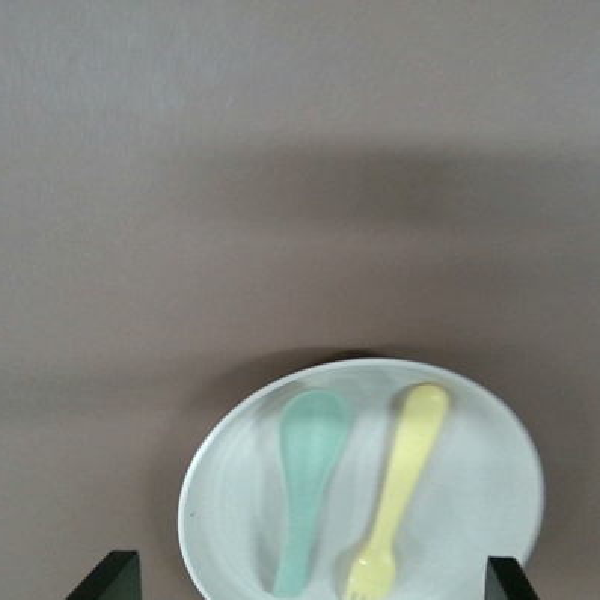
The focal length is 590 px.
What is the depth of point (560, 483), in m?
0.351
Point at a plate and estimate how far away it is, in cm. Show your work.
Pixel: (475, 505)
Edges: (178, 509), (541, 509)
Size in the image = 541 − 178 = 363 px
Actual size ≈ 19.9 cm
Depth = focal length × actual size ÷ size in the image = 590 × 19.9 ÷ 363 = 32.3 cm
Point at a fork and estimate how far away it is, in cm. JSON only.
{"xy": [425, 406], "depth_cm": 31.2}
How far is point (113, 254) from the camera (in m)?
0.271
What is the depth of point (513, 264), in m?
0.296
